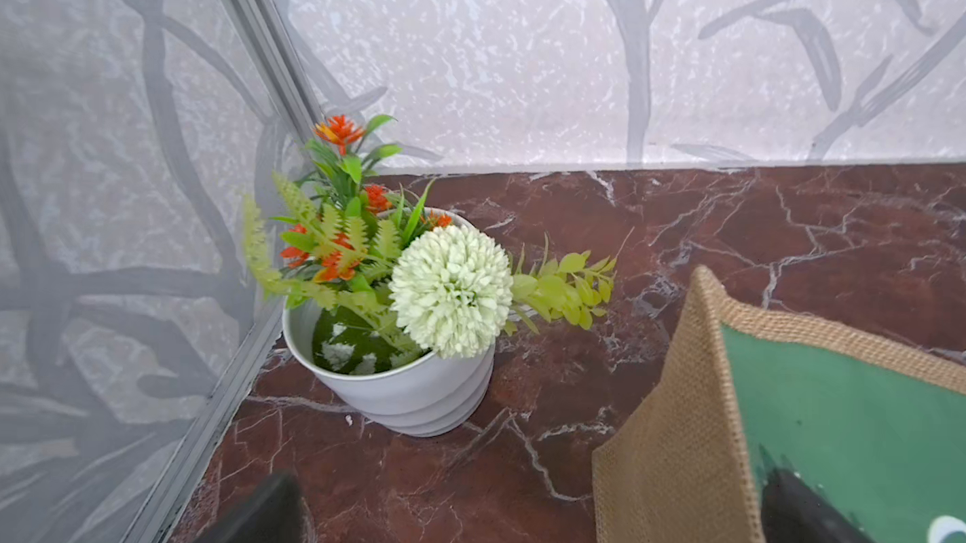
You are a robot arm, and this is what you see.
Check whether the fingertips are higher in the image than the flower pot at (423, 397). no
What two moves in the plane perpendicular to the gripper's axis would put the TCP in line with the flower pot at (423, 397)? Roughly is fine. left: 7 centimetres; down: 11 centimetres
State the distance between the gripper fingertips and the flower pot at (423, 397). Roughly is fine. roughly 19 centimetres
